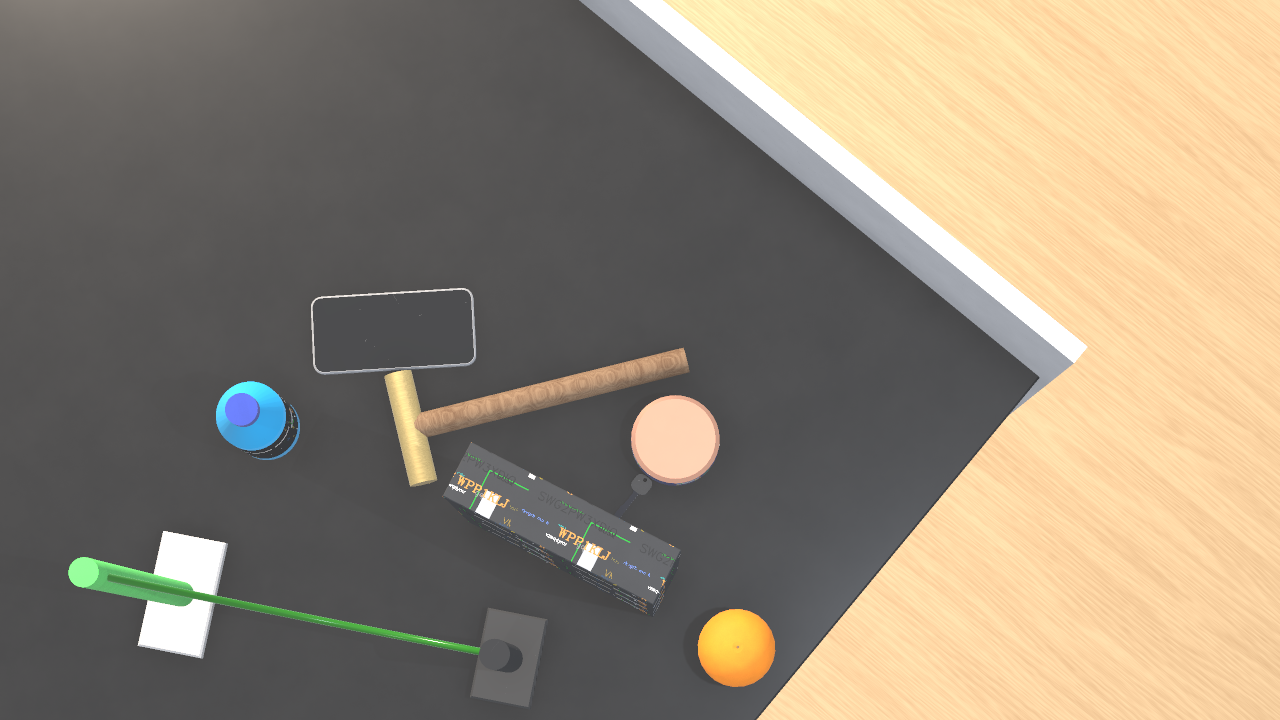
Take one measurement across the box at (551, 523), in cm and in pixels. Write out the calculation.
Real span ≈ 20.3 cm
Opposite edges: (454, 474), (669, 584)
Span in the image = √((669 − 454)² + (584 − 474)²) = 242 px
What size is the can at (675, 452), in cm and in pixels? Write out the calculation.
Real span ≈ 8.6 cm
Opposite edges: (675, 395), (675, 485)
Span in the image = 485 − 395 = 90 px
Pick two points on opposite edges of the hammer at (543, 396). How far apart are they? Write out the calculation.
Real span ≈ 28.7 cm
Opposite edges: (397, 431), (687, 363)
Span in the image = √((687 − 397)² + (431 − 363)²) = 298 px
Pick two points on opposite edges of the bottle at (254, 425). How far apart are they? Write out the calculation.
Real span ≈ 6.2 cm
Opposite edges: (238, 447), (278, 394)
Span in the image = √((278 − 238)² + (447 − 394)²) = 66 px
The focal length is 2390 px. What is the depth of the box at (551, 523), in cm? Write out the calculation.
Depth = focal length × real span ÷ span in the image = 2390 × 20.3 ÷ 242 = 200.5 cm
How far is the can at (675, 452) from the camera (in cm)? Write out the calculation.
Depth = focal length × real span ÷ span in the image = 2390 × 8.6 ÷ 90 = 228.4 cm
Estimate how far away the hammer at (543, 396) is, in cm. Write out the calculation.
Depth = focal length × real span ÷ span in the image = 2390 × 28.7 ÷ 298 = 230.2 cm
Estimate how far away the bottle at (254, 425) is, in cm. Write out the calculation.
Depth = focal length × real span ÷ span in the image = 2390 × 6.2 ÷ 66 = 224.5 cm
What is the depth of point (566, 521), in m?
2.01
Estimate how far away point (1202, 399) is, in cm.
313.6
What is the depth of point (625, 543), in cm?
200.8
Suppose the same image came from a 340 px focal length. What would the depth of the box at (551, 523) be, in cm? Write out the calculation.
Depth = focal length × real span ÷ span in the image = 340 × 20.3 ÷ 242 = 28.5 cm
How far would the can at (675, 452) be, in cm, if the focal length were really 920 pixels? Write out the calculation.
Depth = focal length × real span ÷ span in the image = 920 × 8.6 ÷ 90 = 87.9 cm
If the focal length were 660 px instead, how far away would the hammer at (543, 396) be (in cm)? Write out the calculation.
Depth = focal length × real span ÷ span in the image = 660 × 28.7 ÷ 298 = 63.6 cm
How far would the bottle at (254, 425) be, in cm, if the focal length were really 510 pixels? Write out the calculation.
Depth = focal length × real span ÷ span in the image = 510 × 6.2 ÷ 66 = 47.9 cm
